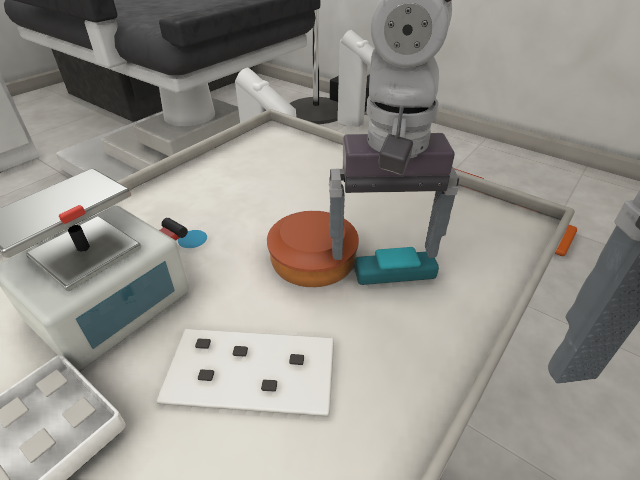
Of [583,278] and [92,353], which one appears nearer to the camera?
[92,353]

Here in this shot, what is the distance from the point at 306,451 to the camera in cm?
40.3

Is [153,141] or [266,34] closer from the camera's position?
[266,34]

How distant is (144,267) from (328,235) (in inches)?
9.18

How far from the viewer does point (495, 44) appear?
253.1 centimetres

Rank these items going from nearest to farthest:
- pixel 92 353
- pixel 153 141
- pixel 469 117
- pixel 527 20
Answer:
pixel 92 353, pixel 153 141, pixel 527 20, pixel 469 117

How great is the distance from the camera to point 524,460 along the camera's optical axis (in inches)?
47.79

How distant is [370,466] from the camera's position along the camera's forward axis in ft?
1.287

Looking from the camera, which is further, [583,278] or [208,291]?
[583,278]

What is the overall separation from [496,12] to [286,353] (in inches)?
104.45

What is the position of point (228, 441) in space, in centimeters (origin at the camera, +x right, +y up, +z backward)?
(-8.9, -19.5, -41.0)

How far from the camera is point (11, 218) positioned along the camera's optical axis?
44.3 centimetres

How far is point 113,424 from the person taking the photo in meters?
0.393

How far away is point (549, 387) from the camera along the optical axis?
1391 mm

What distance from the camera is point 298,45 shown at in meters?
1.947

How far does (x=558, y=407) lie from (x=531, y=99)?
1.920 m

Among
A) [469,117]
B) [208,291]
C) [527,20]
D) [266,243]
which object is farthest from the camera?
[469,117]

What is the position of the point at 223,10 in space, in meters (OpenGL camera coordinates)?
(-0.338, 0.804, -1.485)

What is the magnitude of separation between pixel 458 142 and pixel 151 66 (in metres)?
1.928

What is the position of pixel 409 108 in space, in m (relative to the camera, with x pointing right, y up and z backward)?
(0.084, 0.123, -0.395)

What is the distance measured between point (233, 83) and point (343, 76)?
198.7 cm

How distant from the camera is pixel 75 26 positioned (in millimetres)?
1672

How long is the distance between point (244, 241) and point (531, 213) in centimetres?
46.8
